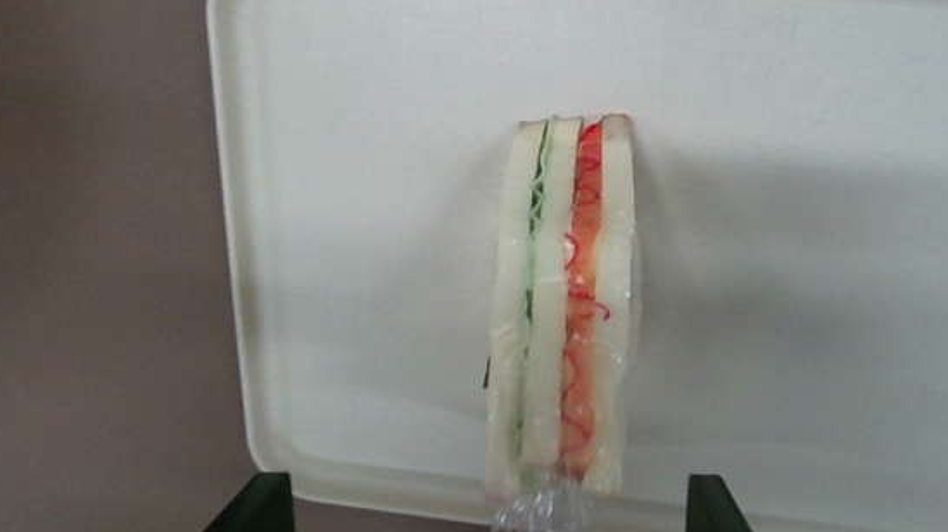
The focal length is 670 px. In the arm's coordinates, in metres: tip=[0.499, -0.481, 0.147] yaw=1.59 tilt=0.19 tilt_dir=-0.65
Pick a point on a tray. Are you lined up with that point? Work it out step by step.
Tray: at (817, 190)
Spot straight below the gripper: (530, 364)
Gap right in the picture ≈ 0.110 m
Gap up in the picture ≈ 0.045 m
Picture right, in the arm's axes = (cos(yaw), sin(yaw)) = (cos(1.59), sin(1.59)) = (-0.019, 1.000)
Picture up, in the arm's axes = (-sin(yaw), cos(yaw)) = (-1.000, -0.019)
Move = gap right * picture right + gap up * picture up = 0.110 * (-0.019, 1.000) + 0.045 * (-1.000, -0.019) = (-0.047, 0.109) m
Target = tip + move = (0.499, -0.481) + (-0.047, 0.109) = (0.452, -0.372) m
Distance to move = sqrt((-0.047)^2 + 0.109^2) = 0.119 m
Lined up (within 0.02 m)? 0.119 >= 0.02, so no
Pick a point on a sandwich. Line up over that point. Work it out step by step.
Sandwich: at (565, 303)
Spot straight below the gripper: (530, 364)
Gap right in the picture ≈ 0.010 m
Gap up in the picture ≈ 0.016 m
Picture right, in the arm's axes = (cos(yaw), sin(yaw)) = (cos(1.59), sin(1.59)) = (-0.019, 1.000)
Picture up, in the arm's axes = (-sin(yaw), cos(yaw)) = (-1.000, -0.019)
Move = gap right * picture right + gap up * picture up = 0.010 * (-0.019, 1.000) + 0.016 * (-1.000, -0.019) = (-0.016, 0.010) m
Target = tip + move = (0.499, -0.481) + (-0.016, 0.010) = (0.483, -0.471) m
Distance to move = sqrt((-0.016)^2 + 0.010^2) = 0.019 m
Already lined up (within 0.02 m)? 0.019 < 0.02, so yes
